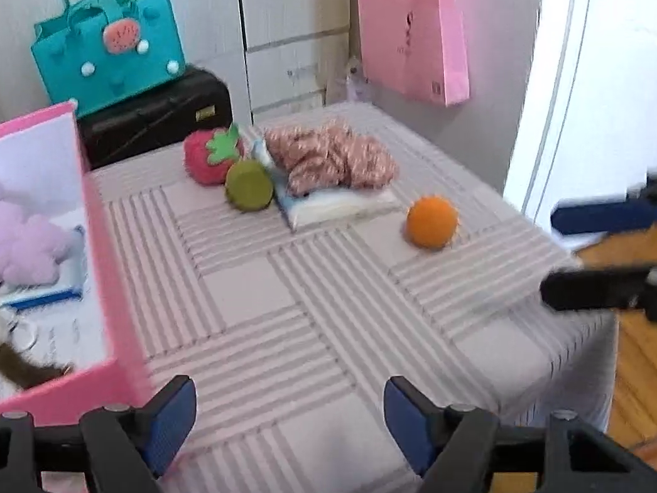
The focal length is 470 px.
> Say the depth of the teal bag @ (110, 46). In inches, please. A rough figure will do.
31 in
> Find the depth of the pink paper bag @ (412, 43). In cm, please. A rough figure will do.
95 cm
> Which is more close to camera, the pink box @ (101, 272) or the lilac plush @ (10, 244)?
The pink box
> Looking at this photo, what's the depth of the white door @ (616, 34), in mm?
750 mm
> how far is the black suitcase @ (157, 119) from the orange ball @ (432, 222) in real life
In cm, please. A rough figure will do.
74 cm
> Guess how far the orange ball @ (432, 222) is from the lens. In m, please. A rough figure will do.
0.35 m
